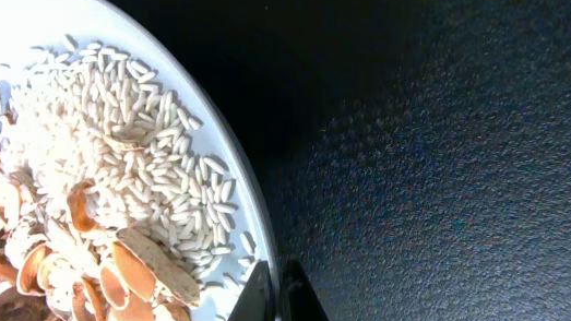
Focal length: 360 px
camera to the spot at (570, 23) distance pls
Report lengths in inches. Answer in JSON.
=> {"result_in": 3.8}
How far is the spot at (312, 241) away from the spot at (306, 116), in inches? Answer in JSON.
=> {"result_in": 1.9}
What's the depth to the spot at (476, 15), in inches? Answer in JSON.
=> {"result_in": 4.1}
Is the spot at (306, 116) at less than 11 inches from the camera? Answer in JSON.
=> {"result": true}
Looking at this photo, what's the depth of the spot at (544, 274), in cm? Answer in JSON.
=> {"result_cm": 11.3}
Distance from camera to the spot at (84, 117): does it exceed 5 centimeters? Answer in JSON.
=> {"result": true}
